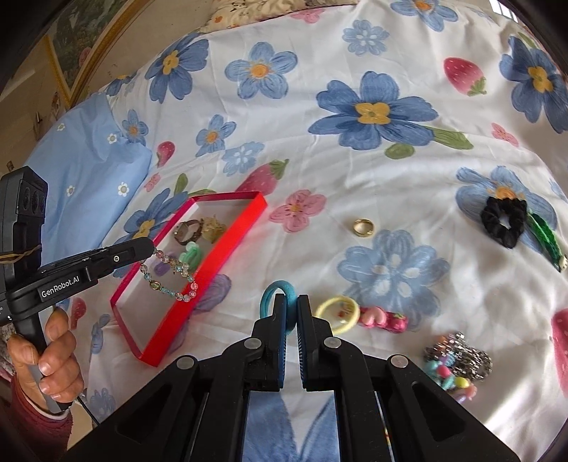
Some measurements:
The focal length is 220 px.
how about pixel (174, 232), is it farther than 0.9m from the camera
True or false?
false
Let me know the depth of pixel (277, 200). A rough figure will do.
0.33m
is pixel (214, 414) closer than 0.02m to the camera
True or false?
false
Find out if pixel (321, 383) is farther than 0.1m from the camera
True or false?
false
Determine whether pixel (224, 101) is positioned at a distance of less than 0.3m from the camera. True or false?
false
dist pixel (321, 383) to pixel (214, 414)? A rough figure will do.
0.04m
